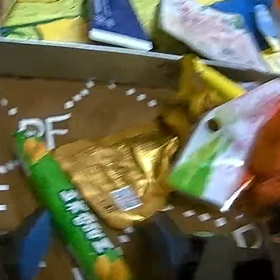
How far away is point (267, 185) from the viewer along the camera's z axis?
167 mm

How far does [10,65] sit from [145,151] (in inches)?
4.12

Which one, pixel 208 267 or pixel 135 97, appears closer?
pixel 208 267

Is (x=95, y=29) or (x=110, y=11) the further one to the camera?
(x=110, y=11)

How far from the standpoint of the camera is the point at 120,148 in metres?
0.205

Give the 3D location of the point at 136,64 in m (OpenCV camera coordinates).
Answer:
(-0.002, -0.052, 0.237)

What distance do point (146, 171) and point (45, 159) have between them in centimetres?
5.9

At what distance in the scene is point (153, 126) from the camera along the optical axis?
228 millimetres

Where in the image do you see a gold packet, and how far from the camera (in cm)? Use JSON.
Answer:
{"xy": [122, 180], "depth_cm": 18.9}

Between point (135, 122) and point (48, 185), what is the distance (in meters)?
0.084

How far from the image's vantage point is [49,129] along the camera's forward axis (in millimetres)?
205

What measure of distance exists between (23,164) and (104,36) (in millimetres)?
110

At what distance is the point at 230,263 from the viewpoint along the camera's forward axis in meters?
0.086

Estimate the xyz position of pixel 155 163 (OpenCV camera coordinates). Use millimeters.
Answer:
(9, 14, 204)

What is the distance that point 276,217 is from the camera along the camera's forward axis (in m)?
0.160

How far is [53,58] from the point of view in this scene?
220 mm

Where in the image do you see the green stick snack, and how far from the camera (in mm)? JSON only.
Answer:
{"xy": [80, 213], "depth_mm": 150}

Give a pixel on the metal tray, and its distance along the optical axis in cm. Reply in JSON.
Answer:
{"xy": [28, 62], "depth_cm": 21.7}

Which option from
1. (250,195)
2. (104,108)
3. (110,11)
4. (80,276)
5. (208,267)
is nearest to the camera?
(208,267)

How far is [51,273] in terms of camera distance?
13.5cm
